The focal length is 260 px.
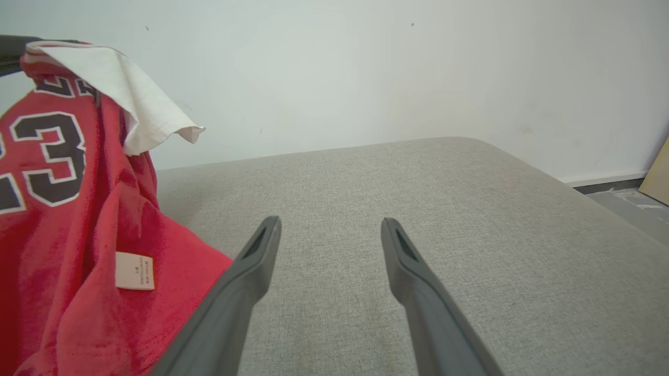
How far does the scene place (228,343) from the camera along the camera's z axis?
2.45 inches

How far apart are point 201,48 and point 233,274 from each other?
0.603 m

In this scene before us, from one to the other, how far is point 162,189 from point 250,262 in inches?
13.54

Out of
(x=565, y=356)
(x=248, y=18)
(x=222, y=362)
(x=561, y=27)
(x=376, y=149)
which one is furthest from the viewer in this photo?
(x=561, y=27)

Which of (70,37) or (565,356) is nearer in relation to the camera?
(565,356)

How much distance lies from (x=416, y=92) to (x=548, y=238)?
0.479 meters

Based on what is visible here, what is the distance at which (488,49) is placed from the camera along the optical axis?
1.935 feet

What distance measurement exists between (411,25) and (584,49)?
0.462 m

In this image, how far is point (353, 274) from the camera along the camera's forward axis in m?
0.207

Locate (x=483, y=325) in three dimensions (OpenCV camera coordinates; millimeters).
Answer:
(102, 93, 169)

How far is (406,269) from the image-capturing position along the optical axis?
8.2cm

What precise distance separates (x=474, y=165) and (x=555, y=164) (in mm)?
648

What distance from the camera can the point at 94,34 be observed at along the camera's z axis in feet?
1.631

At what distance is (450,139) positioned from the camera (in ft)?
1.541

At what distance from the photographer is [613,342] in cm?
15.1

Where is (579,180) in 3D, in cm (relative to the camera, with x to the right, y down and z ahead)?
(81.7, -1.8, 82.1)

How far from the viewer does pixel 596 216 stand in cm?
25.6

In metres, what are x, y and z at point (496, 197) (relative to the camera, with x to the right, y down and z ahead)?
(0.185, 0.012, 0.287)

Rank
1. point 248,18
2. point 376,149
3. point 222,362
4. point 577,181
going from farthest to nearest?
point 577,181, point 248,18, point 376,149, point 222,362

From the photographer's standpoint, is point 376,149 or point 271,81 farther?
point 271,81

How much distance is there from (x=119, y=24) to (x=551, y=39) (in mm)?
954

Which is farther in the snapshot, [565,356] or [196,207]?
[196,207]

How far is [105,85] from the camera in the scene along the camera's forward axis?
197 millimetres
